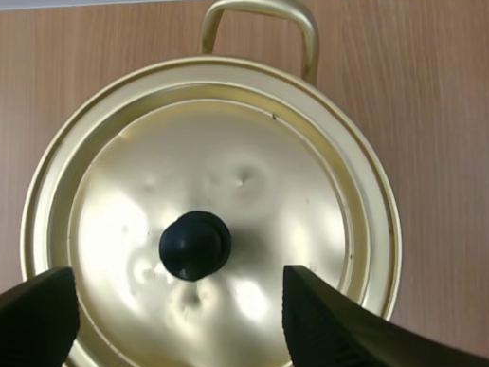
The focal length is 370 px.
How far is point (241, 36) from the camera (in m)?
0.236
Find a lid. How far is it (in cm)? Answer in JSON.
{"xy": [229, 143], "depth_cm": 16.6}
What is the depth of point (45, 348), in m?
0.096
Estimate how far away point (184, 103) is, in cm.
17.1
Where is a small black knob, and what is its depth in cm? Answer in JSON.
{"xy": [196, 243], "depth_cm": 13.8}
